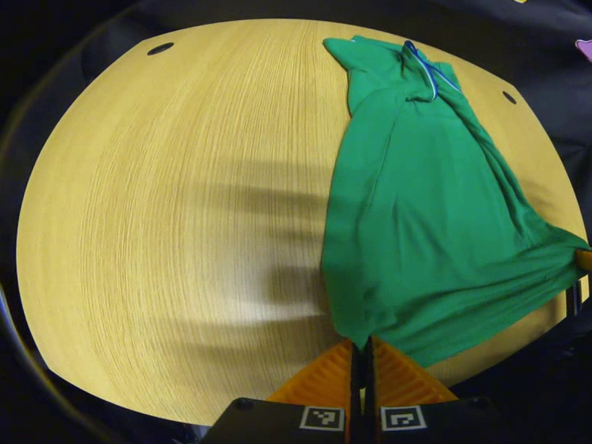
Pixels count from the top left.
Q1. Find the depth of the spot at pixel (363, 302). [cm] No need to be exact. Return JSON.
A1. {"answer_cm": 19}

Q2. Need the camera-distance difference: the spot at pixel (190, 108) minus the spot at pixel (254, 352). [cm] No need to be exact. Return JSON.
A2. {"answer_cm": 7}

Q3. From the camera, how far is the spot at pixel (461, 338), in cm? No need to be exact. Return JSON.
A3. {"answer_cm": 17}

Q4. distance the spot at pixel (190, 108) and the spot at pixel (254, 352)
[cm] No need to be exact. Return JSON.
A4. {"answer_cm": 30}

